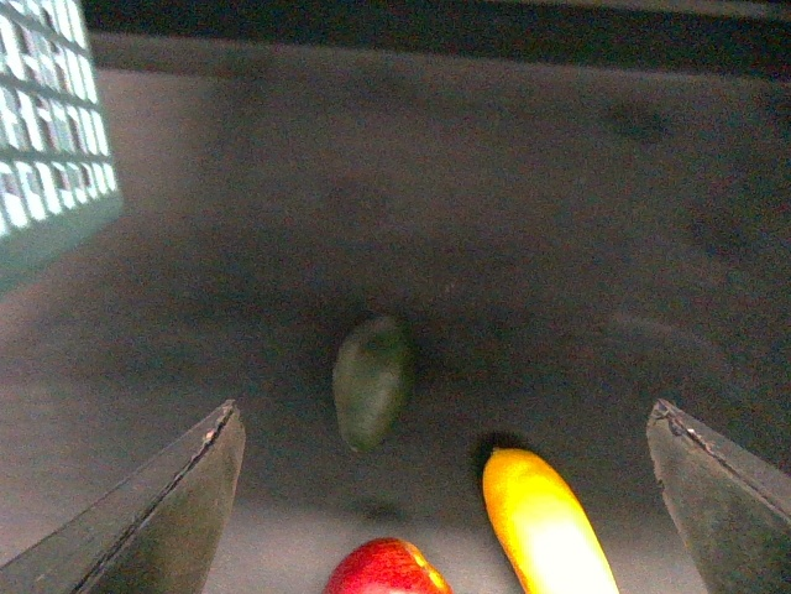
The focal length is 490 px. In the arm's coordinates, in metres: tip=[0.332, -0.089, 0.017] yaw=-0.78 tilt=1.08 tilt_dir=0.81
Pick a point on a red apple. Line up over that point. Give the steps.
Red apple: at (386, 567)
Going straight down, the gripper lands at: (418, 545)
Error right in the picture ≈ -0.019 m
Error up in the picture ≈ -0.015 m
Picture right, in the arm's axes = (cos(yaw), sin(yaw)) = (cos(-0.78), sin(-0.78)) = (0.711, -0.703)
Picture up, in the arm's axes = (-sin(yaw), cos(yaw)) = (0.703, 0.711)
Move = error right × picture right + error up × picture up = -0.019 × (0.711, -0.703) + (-0.015) × (0.703, 0.711) = (-0.024, 0.003) m
Goal = tip + move = (0.332, -0.089) + (-0.024, 0.003) = (0.308, -0.086) m
Distance to move = √((-0.024)² + 0.003²) = 0.024 m
Lined up already (within 0.02 m)? 0.024 ≥ 0.02, so no
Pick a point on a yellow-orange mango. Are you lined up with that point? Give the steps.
Yellow-orange mango: at (544, 520)
Going straight down, the gripper lands at: (418, 545)
Error right in the picture ≈ 0.070 m
Error up in the picture ≈ 0.009 m
Picture right, in the arm's axes = (cos(yaw), sin(yaw)) = (cos(-0.78), sin(-0.78)) = (0.711, -0.703)
Picture up, in the arm's axes = (-sin(yaw), cos(yaw)) = (0.703, 0.711)
Move = error right × picture right + error up × picture up = 0.070 × (0.711, -0.703) + 0.009 × (0.703, 0.711) = (0.056, -0.043) m
Goal = tip + move = (0.332, -0.089) + (0.056, -0.043) = (0.388, -0.132) m
Distance to move = √(0.056² + (-0.043)²) = 0.071 m
Lined up (within 0.02 m)? 0.071 ≥ 0.02, so no
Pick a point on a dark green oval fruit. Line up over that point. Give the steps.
Dark green oval fruit: at (371, 378)
Going straight down, the gripper lands at: (418, 545)
Error right in the picture ≈ -0.031 m
Error up in the picture ≈ 0.097 m
Picture right, in the arm's axes = (cos(yaw), sin(yaw)) = (cos(-0.78), sin(-0.78)) = (0.711, -0.703)
Picture up, in the arm's axes = (-sin(yaw), cos(yaw)) = (0.703, 0.711)
Move = error right × picture right + error up × picture up = -0.031 × (0.711, -0.703) + 0.097 × (0.703, 0.711) = (0.046, 0.091) m
Goal = tip + move = (0.332, -0.089) + (0.046, 0.091) = (0.378, 0.002) m
Distance to move = √(0.046² + 0.091²) = 0.102 m
Lined up already (within 0.02 m)? 0.102 ≥ 0.02, so no
